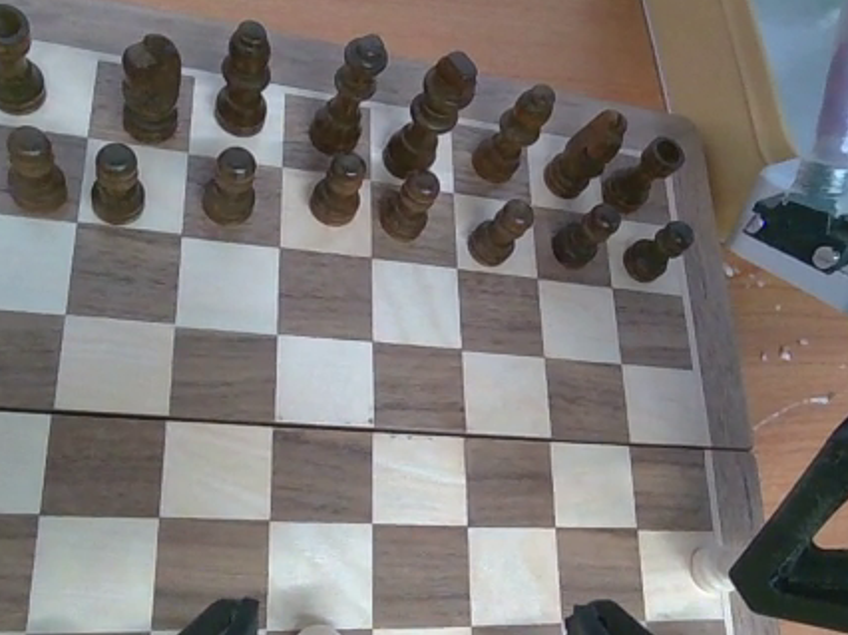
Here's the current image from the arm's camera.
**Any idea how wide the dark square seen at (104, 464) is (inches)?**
1.2 inches

